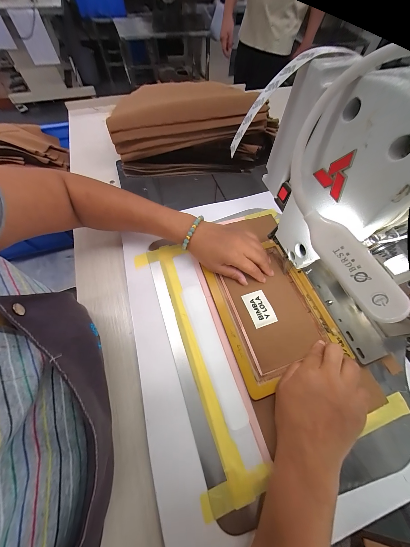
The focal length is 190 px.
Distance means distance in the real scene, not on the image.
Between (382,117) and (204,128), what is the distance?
424mm

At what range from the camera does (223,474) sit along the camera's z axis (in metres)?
0.23

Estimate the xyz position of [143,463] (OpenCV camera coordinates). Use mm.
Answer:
(-78, 240, 243)

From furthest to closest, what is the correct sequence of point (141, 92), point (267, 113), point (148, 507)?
point (141, 92), point (267, 113), point (148, 507)

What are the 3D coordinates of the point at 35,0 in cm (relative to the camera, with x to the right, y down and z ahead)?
(-134.8, -216.6, 152.1)

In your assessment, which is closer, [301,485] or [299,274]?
[301,485]

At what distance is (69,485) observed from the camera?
0.14 meters

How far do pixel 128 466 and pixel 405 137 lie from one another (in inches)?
16.30

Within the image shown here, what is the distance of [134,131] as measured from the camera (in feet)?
1.40

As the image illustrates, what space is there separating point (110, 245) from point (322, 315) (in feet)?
1.31

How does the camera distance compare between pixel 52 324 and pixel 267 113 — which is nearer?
pixel 52 324

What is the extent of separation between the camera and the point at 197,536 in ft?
0.68

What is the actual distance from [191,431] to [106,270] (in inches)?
11.47

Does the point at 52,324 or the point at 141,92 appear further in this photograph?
the point at 141,92

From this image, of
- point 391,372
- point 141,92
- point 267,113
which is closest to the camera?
point 391,372

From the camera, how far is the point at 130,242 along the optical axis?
368 mm

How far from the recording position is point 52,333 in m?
0.19

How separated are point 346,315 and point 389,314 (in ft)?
0.58

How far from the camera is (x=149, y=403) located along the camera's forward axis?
268 mm

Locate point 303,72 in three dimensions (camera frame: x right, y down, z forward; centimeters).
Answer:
(8.9, -18.0, 17.2)

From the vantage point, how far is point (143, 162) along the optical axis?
18.72 inches

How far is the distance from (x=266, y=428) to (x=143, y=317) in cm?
23.4

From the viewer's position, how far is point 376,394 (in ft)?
0.89
